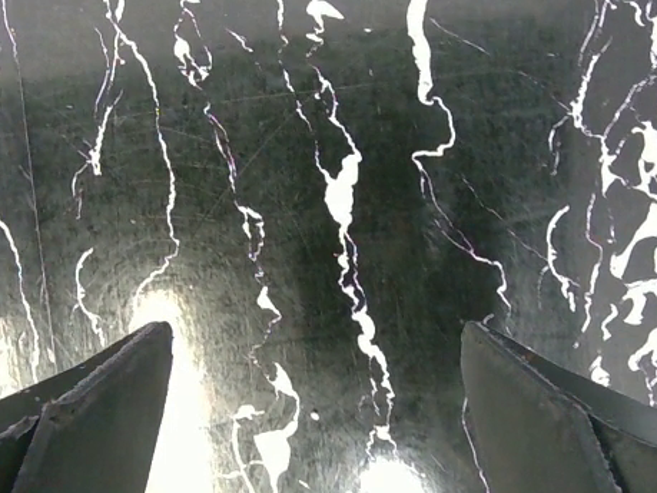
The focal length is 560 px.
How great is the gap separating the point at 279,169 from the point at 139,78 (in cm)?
6.7

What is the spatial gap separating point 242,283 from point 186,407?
0.057 metres

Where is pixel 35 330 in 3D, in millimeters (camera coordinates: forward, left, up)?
(230, 123, -35)

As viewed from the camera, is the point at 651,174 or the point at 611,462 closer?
the point at 611,462

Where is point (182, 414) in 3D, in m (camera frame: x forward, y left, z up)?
(0.229, 0.061, -0.070)

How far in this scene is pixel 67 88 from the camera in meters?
0.224

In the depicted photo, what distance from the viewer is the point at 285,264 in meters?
0.223

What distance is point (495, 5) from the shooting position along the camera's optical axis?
0.214 metres

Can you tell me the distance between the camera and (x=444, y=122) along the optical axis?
21.7 cm

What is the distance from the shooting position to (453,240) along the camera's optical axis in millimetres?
220

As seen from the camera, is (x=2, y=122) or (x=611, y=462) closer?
(x=611, y=462)

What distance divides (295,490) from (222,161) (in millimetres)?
138

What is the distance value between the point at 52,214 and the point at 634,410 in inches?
8.54

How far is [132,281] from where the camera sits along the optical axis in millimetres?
227

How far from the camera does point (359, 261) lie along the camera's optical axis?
22.2 centimetres

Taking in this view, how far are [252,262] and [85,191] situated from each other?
0.244 feet

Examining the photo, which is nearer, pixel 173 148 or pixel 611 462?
pixel 611 462

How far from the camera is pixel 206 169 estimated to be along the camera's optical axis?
0.223 metres

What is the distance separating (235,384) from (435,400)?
0.081 m

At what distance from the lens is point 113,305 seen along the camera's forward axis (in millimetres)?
228

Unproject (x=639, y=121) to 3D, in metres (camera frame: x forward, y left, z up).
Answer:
(0.214, -0.118, 0.047)
